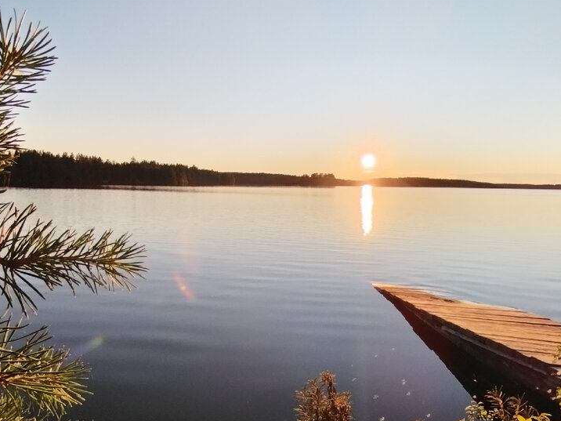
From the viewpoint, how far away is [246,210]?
7021 centimetres

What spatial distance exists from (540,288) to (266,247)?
55.9 feet

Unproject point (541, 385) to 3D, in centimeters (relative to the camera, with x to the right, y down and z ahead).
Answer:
(521, 350, 937)

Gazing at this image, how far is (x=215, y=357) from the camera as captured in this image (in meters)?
13.0

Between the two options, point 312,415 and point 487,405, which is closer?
point 312,415

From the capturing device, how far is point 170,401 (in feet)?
33.2

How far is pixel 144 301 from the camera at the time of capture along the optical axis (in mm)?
18820

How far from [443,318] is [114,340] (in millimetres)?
10073

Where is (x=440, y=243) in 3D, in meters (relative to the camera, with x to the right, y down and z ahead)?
(12.98, 2.70, 38.40)

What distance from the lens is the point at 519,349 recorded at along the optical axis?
10.6 m

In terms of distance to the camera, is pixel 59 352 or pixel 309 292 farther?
pixel 309 292

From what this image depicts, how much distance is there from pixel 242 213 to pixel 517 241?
113 ft

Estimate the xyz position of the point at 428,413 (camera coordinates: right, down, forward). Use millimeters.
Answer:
(3191, 4386, 10099)

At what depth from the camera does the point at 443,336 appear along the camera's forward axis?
14.5 metres

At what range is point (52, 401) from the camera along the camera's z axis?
4.80ft

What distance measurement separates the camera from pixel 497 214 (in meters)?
73.4

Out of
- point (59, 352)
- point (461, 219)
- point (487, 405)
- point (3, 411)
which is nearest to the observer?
point (3, 411)

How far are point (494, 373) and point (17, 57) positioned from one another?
41.5 ft

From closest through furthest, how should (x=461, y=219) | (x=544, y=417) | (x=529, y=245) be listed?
(x=544, y=417) < (x=529, y=245) < (x=461, y=219)

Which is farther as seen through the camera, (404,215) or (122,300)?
(404,215)

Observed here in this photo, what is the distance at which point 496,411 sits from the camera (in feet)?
14.7

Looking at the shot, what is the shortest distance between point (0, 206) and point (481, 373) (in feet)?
42.4

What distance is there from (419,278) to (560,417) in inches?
627
